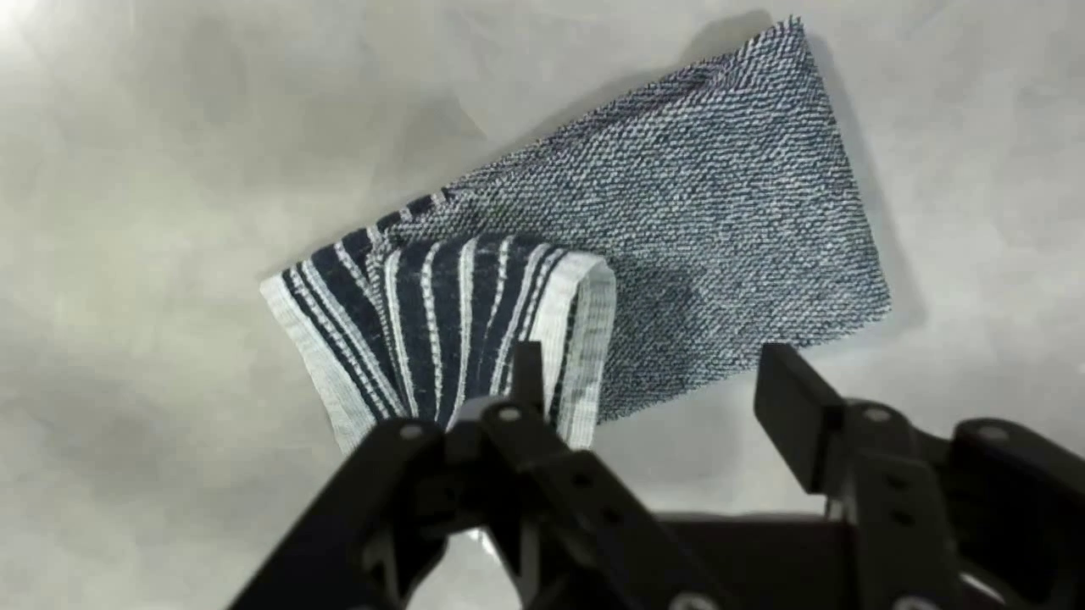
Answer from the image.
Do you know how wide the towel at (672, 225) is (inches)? 6.4 in.
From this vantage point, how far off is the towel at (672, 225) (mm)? 337 mm.
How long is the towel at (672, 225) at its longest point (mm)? 321 mm.
